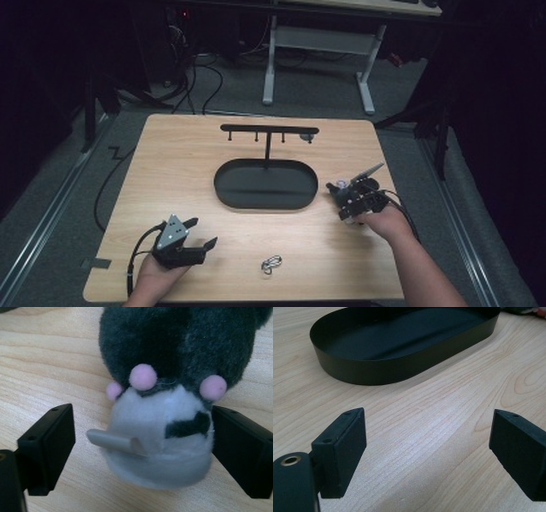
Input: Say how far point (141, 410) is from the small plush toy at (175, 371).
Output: 0.8 inches
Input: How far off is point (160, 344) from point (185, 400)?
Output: 1.0 inches
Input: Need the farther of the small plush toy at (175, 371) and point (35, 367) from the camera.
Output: point (35, 367)
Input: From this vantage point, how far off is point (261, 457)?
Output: 2.6 inches
